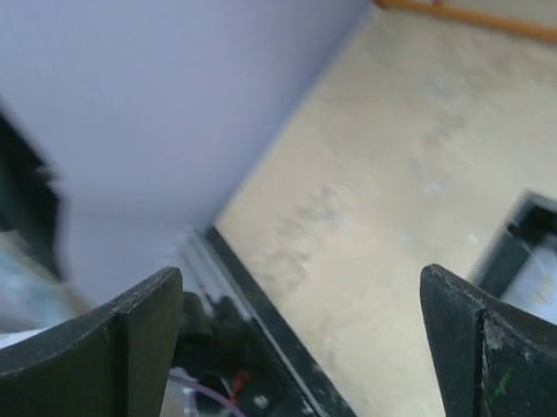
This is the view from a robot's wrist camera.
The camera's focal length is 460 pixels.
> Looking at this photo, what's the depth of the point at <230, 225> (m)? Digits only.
0.784
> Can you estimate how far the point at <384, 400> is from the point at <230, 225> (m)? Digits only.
0.406
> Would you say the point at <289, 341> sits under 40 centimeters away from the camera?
No
